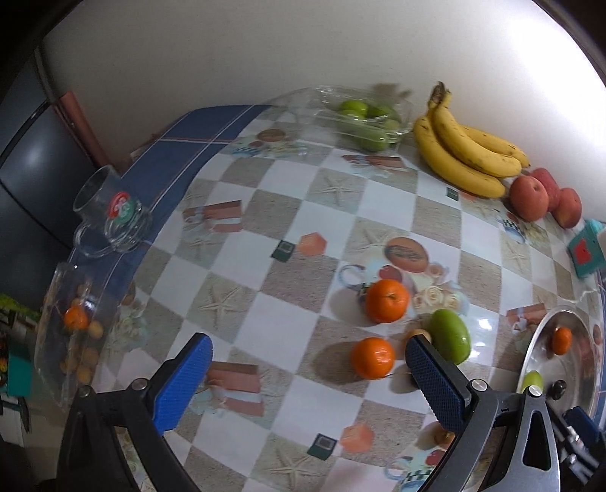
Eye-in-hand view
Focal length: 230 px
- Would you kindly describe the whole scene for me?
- A table with a checked, patterned covering holds assorted fruit, including bananas, reddish fruits, orange fruits and a green oval fruit. A clear bag of green fruits sits near the wall, with a glass mug and a clear container of small items on the left and a round metal dish on the right. The dark fingers of a gripper reach in from the bottom of the view.
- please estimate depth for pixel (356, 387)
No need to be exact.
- 183 mm from the camera.
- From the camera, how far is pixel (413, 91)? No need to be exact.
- Roughly 286 mm from the viewpoint.
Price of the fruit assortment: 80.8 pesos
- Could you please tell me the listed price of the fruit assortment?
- 80.8 pesos
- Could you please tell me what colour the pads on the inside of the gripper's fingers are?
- Blue
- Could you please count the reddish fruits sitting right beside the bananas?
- Three
